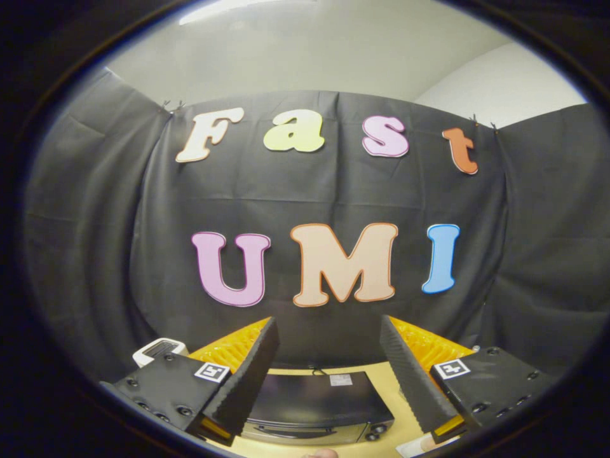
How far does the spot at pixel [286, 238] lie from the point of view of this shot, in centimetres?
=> It's roughly 68.8 cm from the lens.
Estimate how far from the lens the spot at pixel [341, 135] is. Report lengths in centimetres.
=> Approximately 74.5 cm.
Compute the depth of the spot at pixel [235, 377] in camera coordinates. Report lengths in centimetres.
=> It's 6.3 cm away.
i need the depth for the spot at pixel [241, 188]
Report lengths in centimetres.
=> Roughly 72.1 cm.
